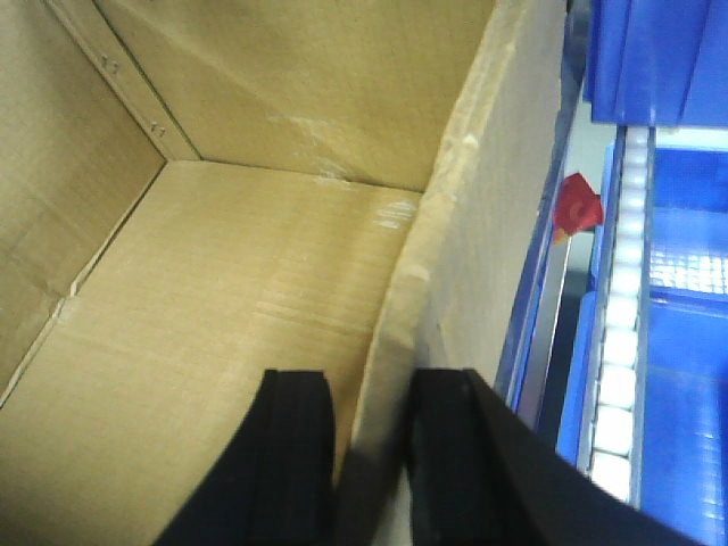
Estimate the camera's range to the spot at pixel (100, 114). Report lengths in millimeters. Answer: 386
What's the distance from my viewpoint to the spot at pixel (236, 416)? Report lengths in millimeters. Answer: 308
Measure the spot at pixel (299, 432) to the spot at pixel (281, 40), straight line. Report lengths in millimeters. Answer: 254
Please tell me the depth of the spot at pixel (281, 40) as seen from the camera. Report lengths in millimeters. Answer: 299
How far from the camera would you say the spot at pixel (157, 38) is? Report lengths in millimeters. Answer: 335
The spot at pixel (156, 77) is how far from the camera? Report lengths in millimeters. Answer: 369
